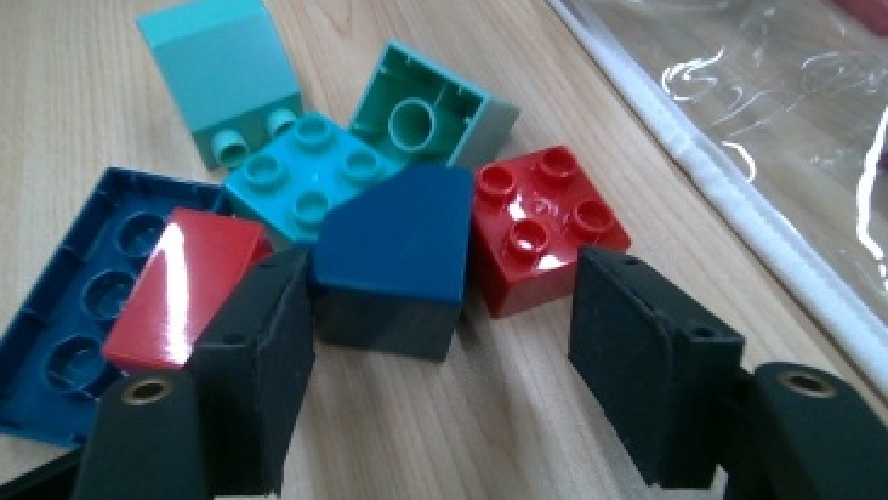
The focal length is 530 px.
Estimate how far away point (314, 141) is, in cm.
12.7
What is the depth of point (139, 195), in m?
0.13
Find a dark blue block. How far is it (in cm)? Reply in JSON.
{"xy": [394, 258], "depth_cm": 10.5}
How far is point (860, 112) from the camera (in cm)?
16.6
